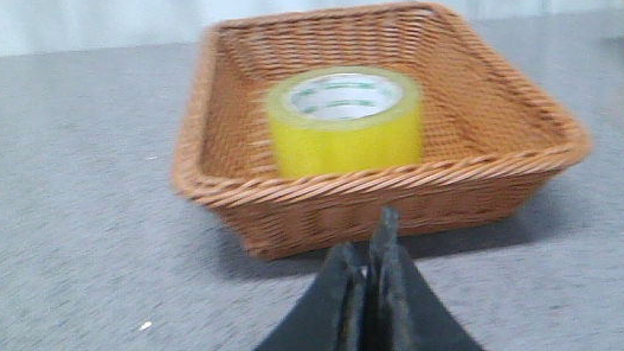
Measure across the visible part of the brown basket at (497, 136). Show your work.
Physical span ≈ 24.0 cm
Edge pixels: (175, 152), (543, 91)
Apparent span = sqrt((543 - 175)^2 + (152 - 91)^2) = 373 px
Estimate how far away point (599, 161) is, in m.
0.441
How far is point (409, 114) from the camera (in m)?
0.382
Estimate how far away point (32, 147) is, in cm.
50.0
